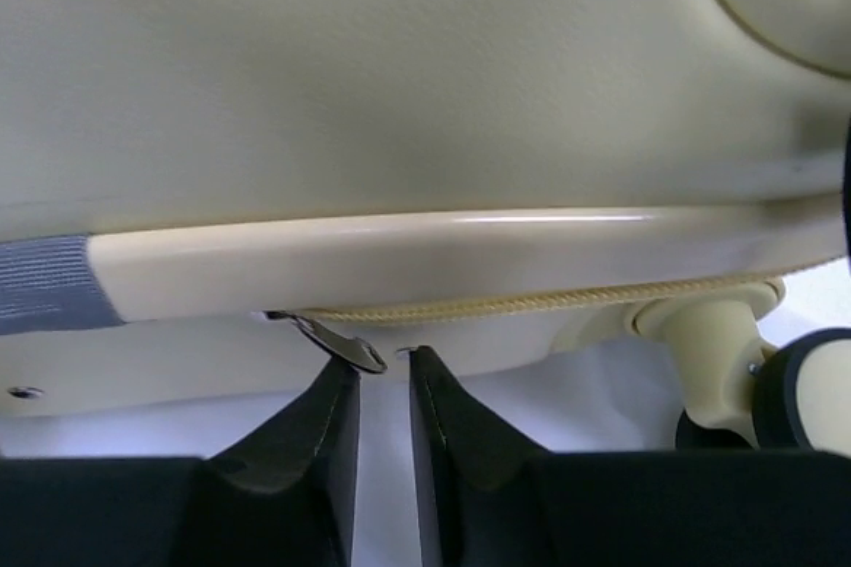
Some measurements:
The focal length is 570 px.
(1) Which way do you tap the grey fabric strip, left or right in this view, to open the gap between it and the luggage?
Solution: left
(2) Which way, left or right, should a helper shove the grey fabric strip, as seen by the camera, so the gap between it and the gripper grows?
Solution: left
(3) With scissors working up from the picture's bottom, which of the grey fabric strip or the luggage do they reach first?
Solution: the grey fabric strip
